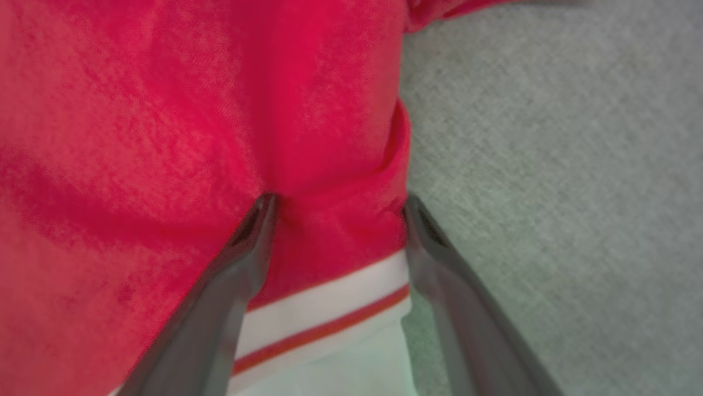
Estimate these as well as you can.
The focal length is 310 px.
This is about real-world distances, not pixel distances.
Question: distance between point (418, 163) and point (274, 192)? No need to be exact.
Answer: The distance separating point (418, 163) and point (274, 192) is roughly 5 cm.

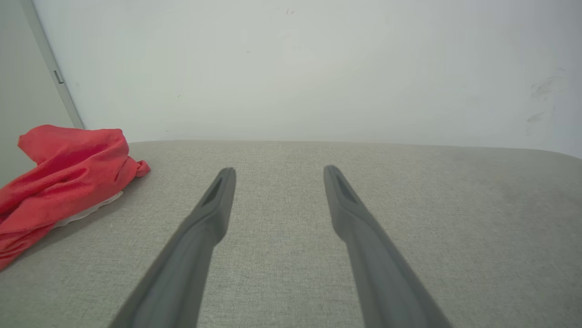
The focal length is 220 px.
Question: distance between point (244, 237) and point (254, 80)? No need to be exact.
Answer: The distance separating point (244, 237) and point (254, 80) is roughly 48 cm.

